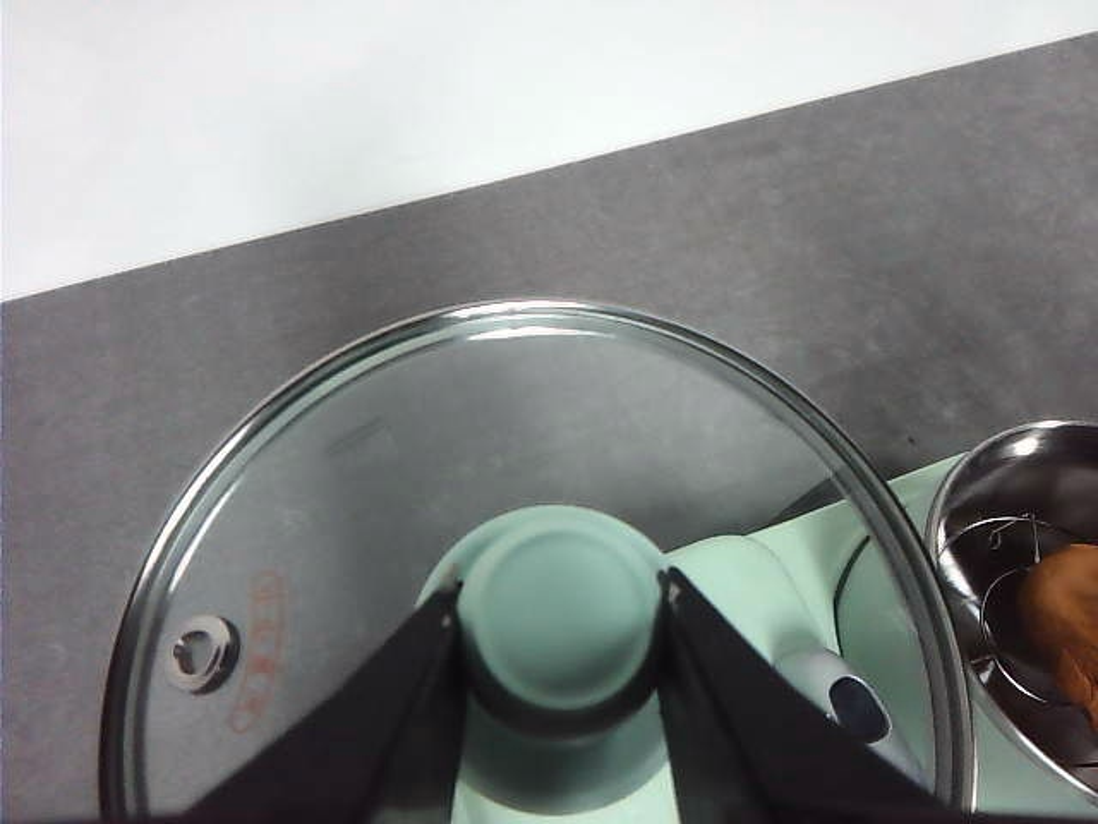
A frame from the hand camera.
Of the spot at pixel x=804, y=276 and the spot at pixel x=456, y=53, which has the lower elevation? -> the spot at pixel x=804, y=276
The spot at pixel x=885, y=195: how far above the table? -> 0.000 m
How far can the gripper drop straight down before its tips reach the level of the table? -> 0.302 m
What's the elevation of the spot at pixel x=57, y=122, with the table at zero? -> 0.120 m
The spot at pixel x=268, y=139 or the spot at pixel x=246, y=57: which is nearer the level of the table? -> the spot at pixel x=268, y=139
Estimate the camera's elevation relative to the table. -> 0.424 m
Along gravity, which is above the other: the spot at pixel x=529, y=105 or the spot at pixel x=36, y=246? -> the spot at pixel x=529, y=105
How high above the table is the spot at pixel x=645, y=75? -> 0.061 m
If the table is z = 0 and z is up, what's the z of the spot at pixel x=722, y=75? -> 0.045 m
